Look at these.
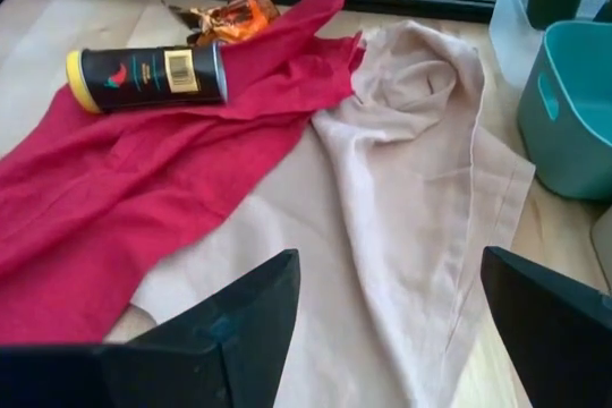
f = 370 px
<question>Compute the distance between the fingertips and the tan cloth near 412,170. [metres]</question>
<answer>Roughly 0.201 m.</answer>
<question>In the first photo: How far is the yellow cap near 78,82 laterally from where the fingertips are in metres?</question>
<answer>0.217 m to the left.</answer>
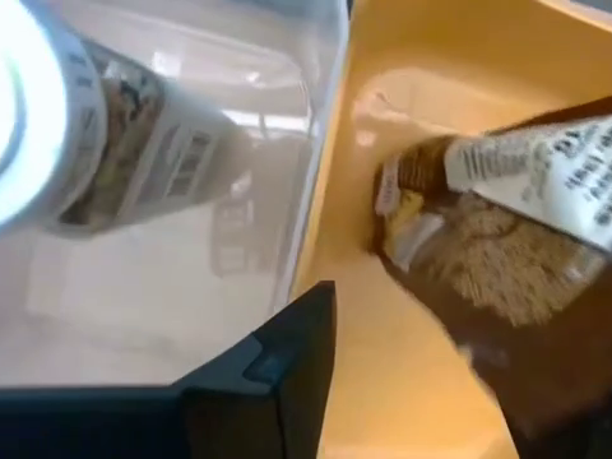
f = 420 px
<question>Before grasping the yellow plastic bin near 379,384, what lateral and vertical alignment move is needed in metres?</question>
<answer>0.005 m to the left / 0.081 m down.</answer>
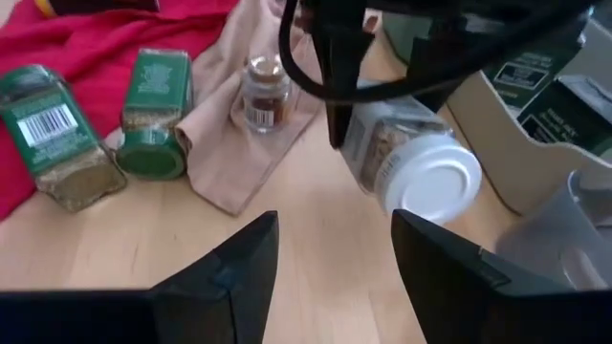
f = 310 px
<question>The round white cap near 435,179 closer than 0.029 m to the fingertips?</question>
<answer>No.</answer>
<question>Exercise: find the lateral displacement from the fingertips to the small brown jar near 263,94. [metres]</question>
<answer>0.045 m to the left.</answer>
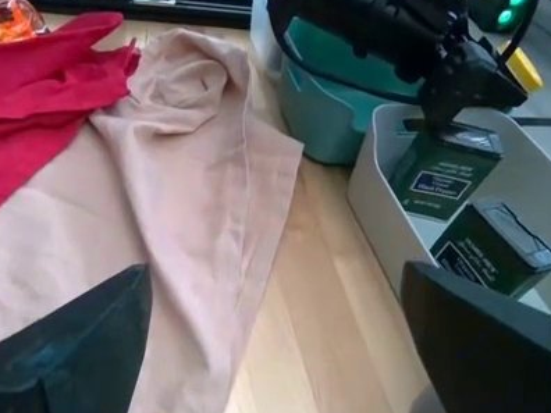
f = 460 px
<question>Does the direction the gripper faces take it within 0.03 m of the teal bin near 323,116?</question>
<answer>No.</answer>
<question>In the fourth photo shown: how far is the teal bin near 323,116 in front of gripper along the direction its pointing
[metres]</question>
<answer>Roughly 0.285 m.</answer>
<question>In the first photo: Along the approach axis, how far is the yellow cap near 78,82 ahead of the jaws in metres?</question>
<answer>Roughly 0.188 m.</answer>
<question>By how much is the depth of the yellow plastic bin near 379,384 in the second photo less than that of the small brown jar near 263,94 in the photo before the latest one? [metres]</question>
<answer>0.052 m.</answer>
